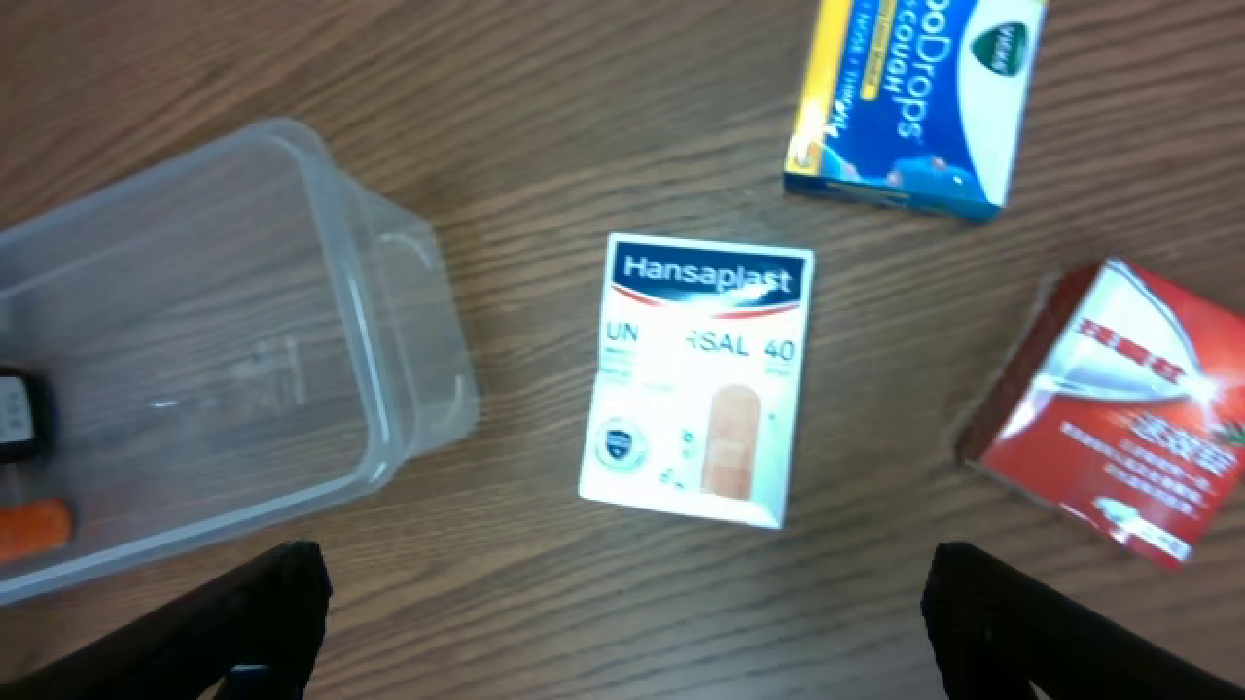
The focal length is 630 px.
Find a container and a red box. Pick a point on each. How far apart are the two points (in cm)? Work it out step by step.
Container: pixel (230, 319), depth ≈ 33.2 cm
Red box: pixel (1109, 420), depth ≈ 21.7 cm
Offset in the image plane ≈ 37.7 cm
Depth offset = 33.2 - 21.7 = 11.5 cm
Distance = √(offset in the image plane² + depth offset²) = √(37.7² + 11.5²) = 39.4 cm
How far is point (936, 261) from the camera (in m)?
0.259
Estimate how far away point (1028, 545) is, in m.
0.249
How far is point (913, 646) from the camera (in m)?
0.257
